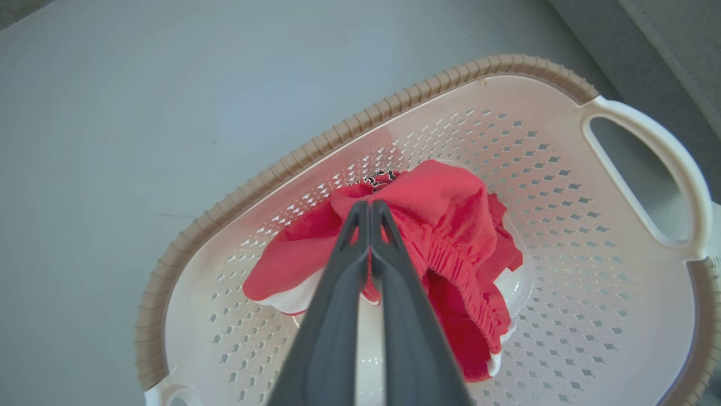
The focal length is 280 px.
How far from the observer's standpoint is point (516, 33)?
0.323 m

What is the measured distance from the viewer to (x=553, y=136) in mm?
175

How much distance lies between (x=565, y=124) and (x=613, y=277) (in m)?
0.110

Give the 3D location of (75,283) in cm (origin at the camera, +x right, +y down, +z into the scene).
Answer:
(-25.0, 7.9, 22.7)

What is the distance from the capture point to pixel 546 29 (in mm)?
323

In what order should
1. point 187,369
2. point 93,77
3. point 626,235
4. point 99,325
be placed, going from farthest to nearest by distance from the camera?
1. point 93,77
2. point 99,325
3. point 626,235
4. point 187,369

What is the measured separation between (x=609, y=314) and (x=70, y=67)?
19.81 inches

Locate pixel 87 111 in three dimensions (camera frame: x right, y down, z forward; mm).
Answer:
(-260, -79, 250)

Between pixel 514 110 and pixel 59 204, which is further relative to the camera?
pixel 59 204

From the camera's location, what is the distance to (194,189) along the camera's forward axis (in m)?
0.252

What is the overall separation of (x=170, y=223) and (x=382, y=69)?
0.850 ft

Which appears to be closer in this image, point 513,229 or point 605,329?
point 605,329

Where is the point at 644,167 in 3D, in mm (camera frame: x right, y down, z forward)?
(331, -30, 305)

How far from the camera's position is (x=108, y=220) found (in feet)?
0.783

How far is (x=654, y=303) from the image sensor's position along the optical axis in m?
0.154

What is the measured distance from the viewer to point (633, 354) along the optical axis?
152 mm

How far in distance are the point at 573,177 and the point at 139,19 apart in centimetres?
41.5

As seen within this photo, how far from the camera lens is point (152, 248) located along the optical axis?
0.789ft

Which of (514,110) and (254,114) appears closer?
(514,110)

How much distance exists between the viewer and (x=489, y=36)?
0.319m

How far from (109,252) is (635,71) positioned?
0.492 m

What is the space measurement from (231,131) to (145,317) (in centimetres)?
18.7

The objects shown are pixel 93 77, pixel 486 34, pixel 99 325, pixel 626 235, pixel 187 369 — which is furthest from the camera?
pixel 486 34
